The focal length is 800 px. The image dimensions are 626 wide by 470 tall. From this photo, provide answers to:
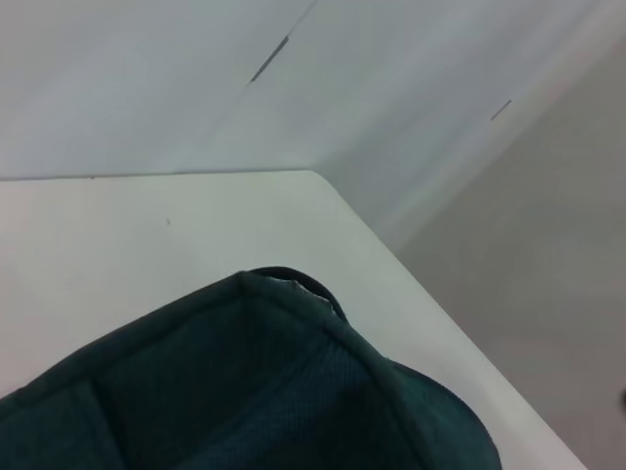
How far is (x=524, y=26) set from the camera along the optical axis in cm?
94.7

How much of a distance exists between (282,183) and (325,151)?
3.08 inches

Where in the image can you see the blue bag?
(250, 423)

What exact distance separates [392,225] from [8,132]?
1025 millimetres

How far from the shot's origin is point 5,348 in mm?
406

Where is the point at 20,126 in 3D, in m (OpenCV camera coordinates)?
(-0.171, -0.064, 0.458)

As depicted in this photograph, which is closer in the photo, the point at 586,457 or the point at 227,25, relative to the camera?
the point at 227,25

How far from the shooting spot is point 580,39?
3.975 feet

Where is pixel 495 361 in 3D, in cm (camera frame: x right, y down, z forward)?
(35.9, 25.1, 161.5)

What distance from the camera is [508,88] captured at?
1.151 m

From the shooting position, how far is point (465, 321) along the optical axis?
162.5cm

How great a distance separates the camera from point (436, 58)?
0.833 m

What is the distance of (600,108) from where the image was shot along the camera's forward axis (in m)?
1.469

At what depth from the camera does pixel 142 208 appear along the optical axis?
591mm

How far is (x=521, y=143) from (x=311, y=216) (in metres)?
0.842

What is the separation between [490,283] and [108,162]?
1.151m

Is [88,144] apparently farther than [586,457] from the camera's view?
No
